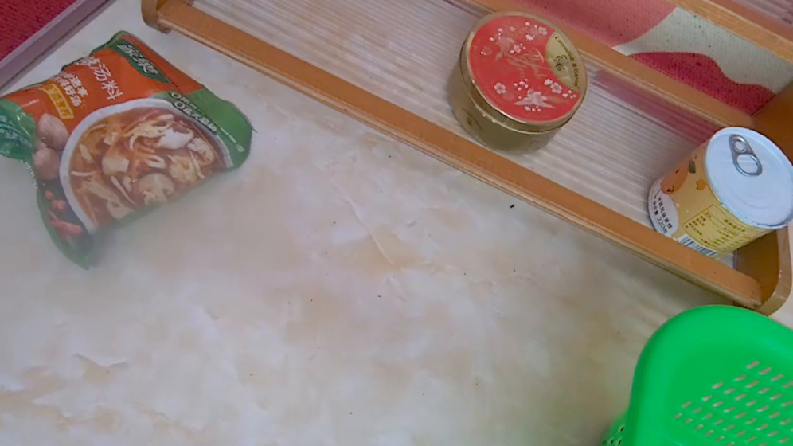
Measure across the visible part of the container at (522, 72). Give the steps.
True size: about 9.4 cm
Edge pixels: (462, 48), (572, 117)
Apparent size = sqrt((572 - 462)^2 + (117 - 48)^2) = 130 px
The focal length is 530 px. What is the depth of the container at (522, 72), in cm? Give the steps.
Depth = focal length * true size / apparent size = 530 * 9.4 / 130 = 38.3 cm
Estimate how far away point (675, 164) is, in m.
0.452
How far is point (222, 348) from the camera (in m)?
0.305
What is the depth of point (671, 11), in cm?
45.1
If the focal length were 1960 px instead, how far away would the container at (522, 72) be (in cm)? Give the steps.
Depth = focal length * true size / apparent size = 1960 * 9.4 / 130 = 141.7 cm
